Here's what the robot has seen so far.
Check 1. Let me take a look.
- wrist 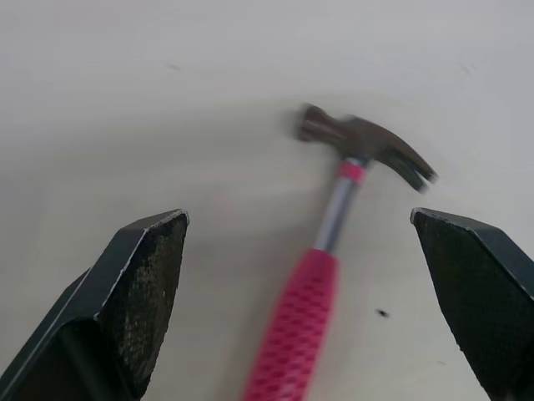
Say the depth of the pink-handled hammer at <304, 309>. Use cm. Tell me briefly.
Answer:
Depth: 12.5 cm.
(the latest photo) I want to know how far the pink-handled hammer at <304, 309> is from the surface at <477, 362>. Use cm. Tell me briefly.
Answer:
Somewhere around 6.4 cm.
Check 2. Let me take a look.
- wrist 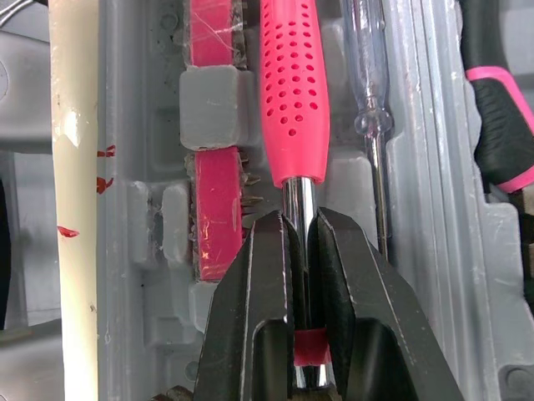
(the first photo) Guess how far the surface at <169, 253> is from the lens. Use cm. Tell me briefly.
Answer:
Roughly 8.4 cm from the viewpoint.
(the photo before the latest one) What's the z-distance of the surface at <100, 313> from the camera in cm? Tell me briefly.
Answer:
Maybe 5.4 cm.
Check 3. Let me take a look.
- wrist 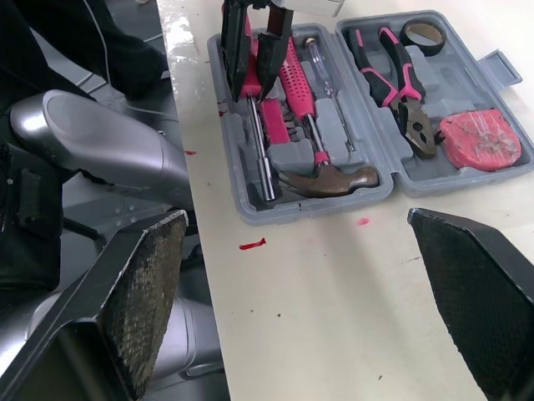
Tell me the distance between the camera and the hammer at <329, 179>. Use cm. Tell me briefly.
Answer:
The camera is 24.2 cm from the hammer at <329, 179>.
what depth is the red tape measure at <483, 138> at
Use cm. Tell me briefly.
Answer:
Roughly 26.2 cm.
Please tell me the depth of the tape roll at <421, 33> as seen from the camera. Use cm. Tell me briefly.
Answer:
Approximately 32.4 cm.
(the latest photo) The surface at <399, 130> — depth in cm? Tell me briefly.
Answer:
That's 26.9 cm.
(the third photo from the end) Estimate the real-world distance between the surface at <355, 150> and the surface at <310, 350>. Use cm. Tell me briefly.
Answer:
It's about 10.1 cm.
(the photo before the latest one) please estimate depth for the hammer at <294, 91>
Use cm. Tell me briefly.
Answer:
Approximately 9.8 cm.
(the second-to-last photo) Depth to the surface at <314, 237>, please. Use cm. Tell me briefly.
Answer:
8.8 cm or so.
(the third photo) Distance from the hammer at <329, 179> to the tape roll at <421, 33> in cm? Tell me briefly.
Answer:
Estimated: 20.6 cm.
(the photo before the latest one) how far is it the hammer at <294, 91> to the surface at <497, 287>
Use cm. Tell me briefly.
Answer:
About 8.8 cm, straight-line.
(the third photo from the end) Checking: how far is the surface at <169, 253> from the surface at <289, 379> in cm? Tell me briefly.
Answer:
Roughly 6.6 cm in a straight line.
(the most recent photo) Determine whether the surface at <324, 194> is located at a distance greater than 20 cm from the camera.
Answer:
yep
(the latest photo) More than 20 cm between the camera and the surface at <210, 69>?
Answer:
yep
